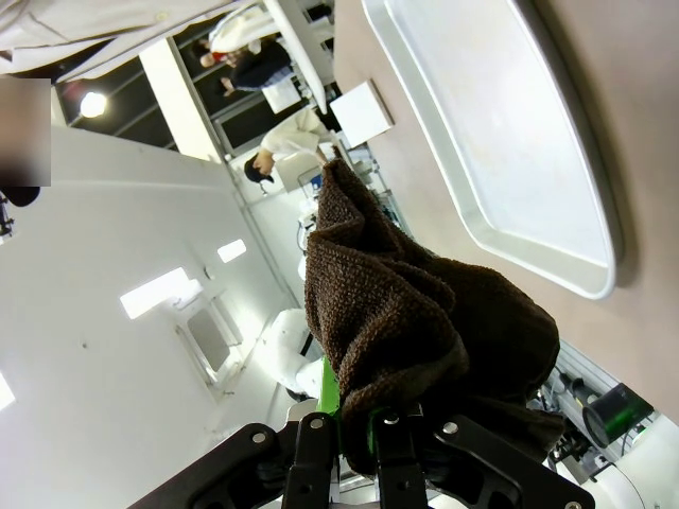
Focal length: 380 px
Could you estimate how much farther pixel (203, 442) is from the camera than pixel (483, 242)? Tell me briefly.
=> Around 2.080 m, I think.
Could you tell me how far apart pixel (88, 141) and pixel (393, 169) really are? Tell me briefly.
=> About 2.945 m apart.
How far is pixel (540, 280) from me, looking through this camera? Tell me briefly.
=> Looks like 0.395 m.
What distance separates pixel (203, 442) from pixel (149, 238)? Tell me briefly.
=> About 1.795 m, straight-line.
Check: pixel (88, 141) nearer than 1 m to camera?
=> No.
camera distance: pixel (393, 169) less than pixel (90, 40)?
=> No.
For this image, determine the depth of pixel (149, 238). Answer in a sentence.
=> It's about 3.136 m away.
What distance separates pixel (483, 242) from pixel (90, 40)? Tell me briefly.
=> About 0.731 m.
